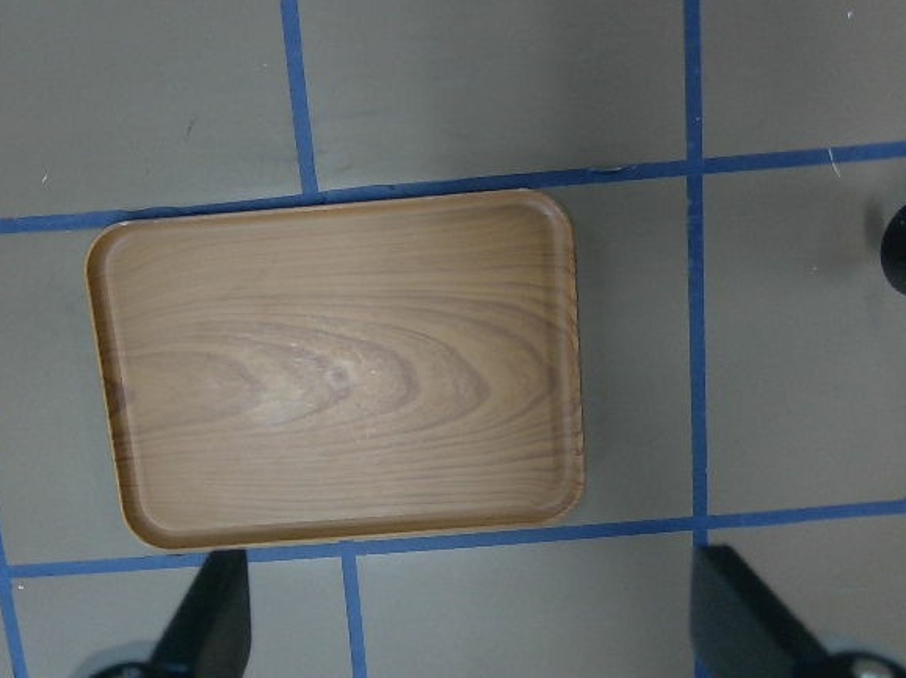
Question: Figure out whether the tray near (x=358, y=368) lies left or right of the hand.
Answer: left

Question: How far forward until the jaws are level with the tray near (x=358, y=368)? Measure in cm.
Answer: 31.5

